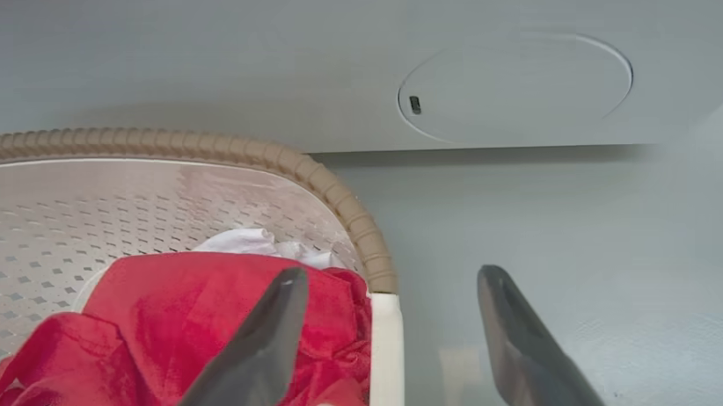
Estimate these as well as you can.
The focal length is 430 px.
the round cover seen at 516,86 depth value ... 0.232 m
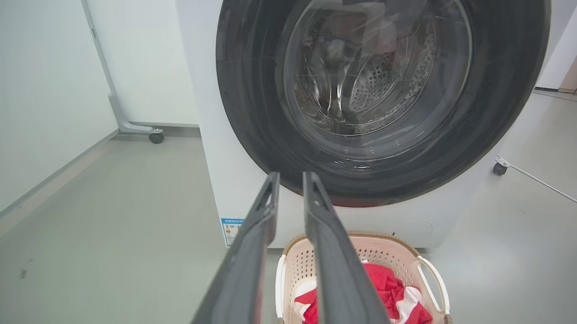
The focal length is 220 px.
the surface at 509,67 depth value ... 0.322 m
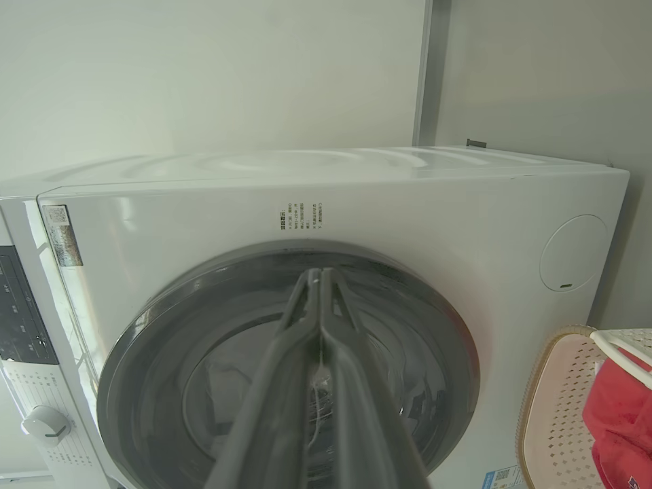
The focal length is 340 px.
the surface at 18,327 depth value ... 0.420 m
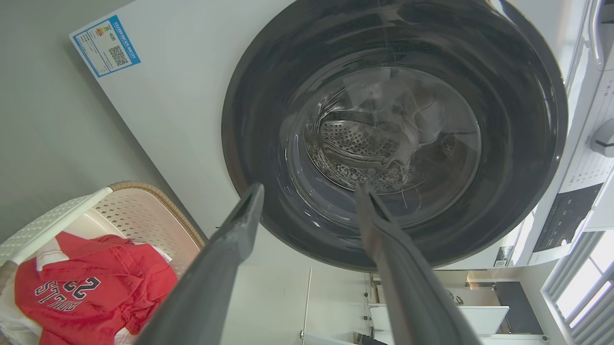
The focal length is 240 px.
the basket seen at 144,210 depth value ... 0.393 m
